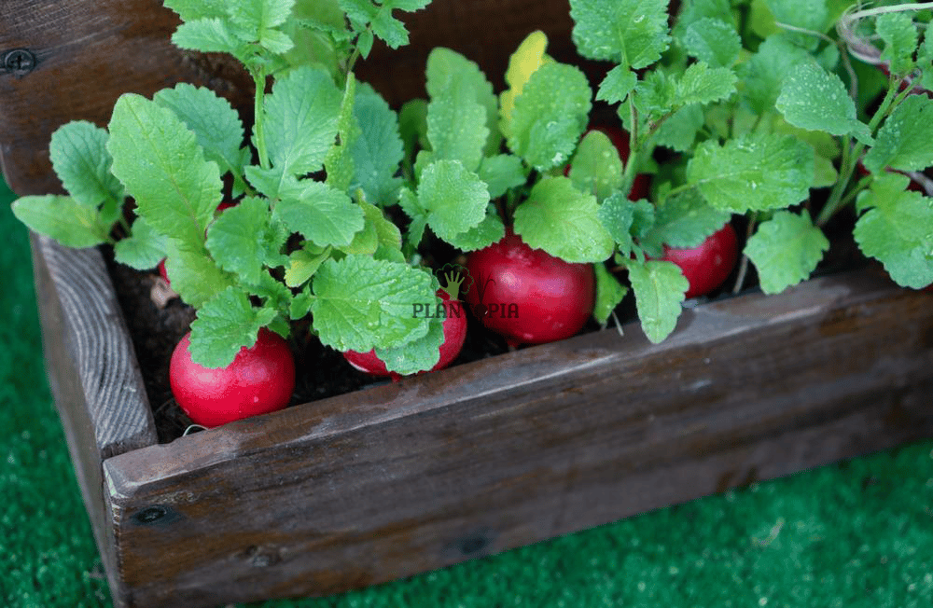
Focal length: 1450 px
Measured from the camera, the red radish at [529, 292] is 36.6 cm away.
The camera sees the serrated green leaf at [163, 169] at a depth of 34.4 cm.
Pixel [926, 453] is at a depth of 44.4 cm.
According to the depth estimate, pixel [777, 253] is 37.5 cm from the camera.
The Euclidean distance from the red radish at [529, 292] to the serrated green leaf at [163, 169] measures 9.5 cm.
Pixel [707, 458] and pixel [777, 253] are 7.4 cm apart.
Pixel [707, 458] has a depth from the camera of 41.9 cm.
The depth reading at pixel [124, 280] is 40.1 cm.
